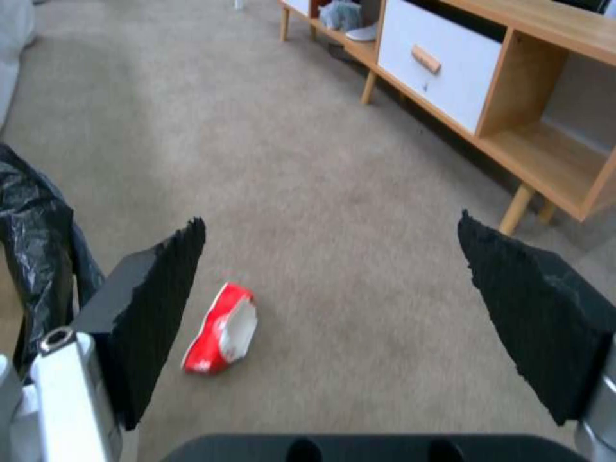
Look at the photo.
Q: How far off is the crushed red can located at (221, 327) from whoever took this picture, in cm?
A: 60.8 cm
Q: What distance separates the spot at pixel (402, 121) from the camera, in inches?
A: 50.4 in
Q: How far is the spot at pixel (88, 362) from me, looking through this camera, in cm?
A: 6.5 cm
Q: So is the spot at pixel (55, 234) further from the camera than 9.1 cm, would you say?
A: yes
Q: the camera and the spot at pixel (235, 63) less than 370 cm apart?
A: yes
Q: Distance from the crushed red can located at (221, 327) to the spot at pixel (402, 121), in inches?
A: 39.0 in
